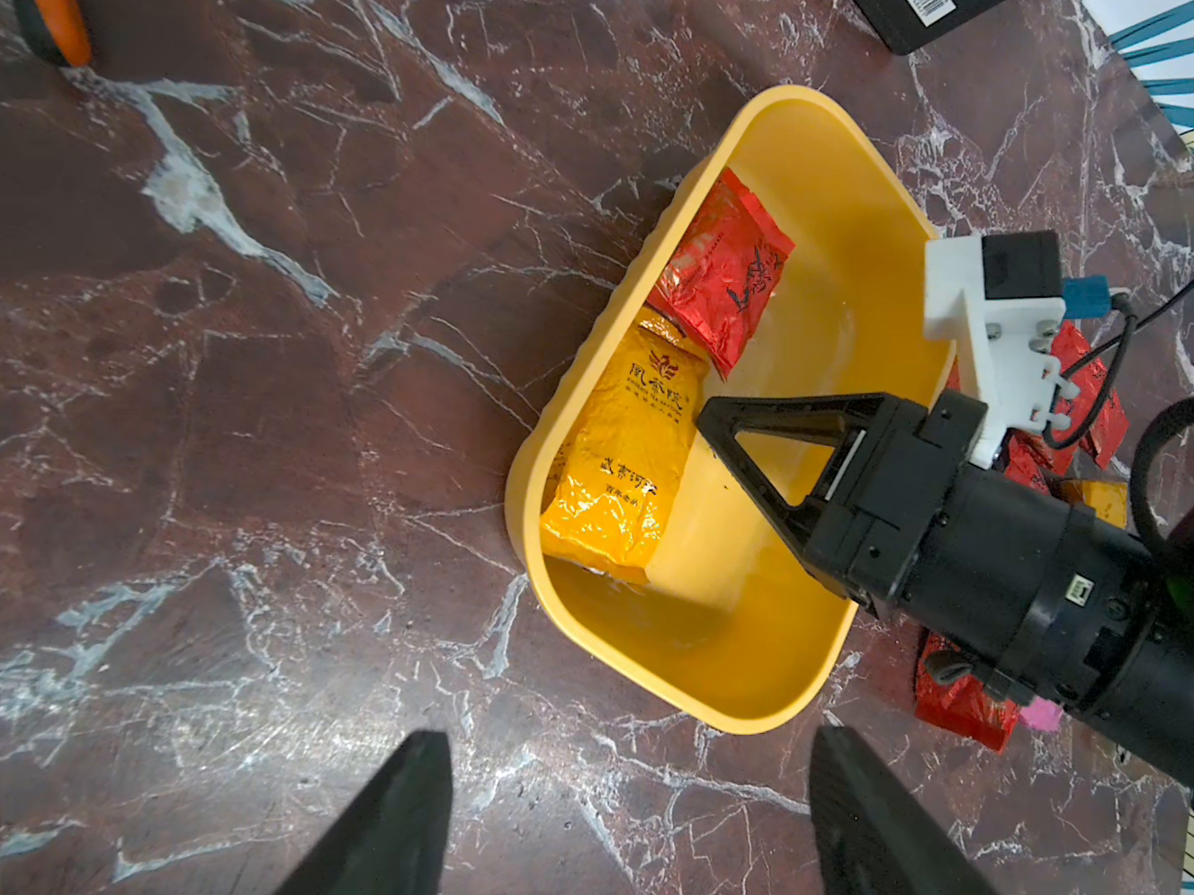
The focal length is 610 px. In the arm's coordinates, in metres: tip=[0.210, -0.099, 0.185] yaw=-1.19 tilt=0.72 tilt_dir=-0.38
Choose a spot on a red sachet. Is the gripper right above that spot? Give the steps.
Red sachet: at (723, 268)
Going straight down, the gripper lands at: (405, 556)
Error right in the picture ≈ 0.133 m
Error up in the picture ≈ 0.117 m
Picture right, in the arm's axes = (cos(yaw), sin(yaw)) = (cos(-1.19), sin(-1.19)) = (0.372, -0.928)
Picture up, in the arm's axes = (-sin(yaw), cos(yaw)) = (0.928, 0.372)
Move = error right · picture right + error up · picture up = 0.133 · (0.372, -0.928) + 0.117 · (0.928, 0.372) = (0.158, -0.080) m
Target = tip + move = (0.210, -0.099) + (0.158, -0.080) = (0.368, -0.179) m
Distance to move = √(0.158² + (-0.080)²) = 0.177 m
Lined up (within 0.02 m)? 0.177 ≥ 0.02, so no
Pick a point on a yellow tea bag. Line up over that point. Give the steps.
Yellow tea bag: at (615, 470)
Going straight down, the gripper lands at: (405, 556)
Error right in the picture ≈ 0.071 m
Error up in the picture ≈ 0.032 m
Picture right, in the arm's axes = (cos(yaw), sin(yaw)) = (cos(-1.19), sin(-1.19)) = (0.372, -0.928)
Picture up, in the arm's axes = (-sin(yaw), cos(yaw)) = (0.928, 0.372)
Move = error right · picture right + error up · picture up = 0.071 · (0.372, -0.928) + 0.032 · (0.928, 0.372) = (0.056, -0.054) m
Target = tip + move = (0.210, -0.099) + (0.056, -0.054) = (0.266, -0.153) m
Distance to move = √(0.056² + (-0.054)²) = 0.078 m
Lined up before moving (within 0.02 m)? 0.078 ≥ 0.02, so no
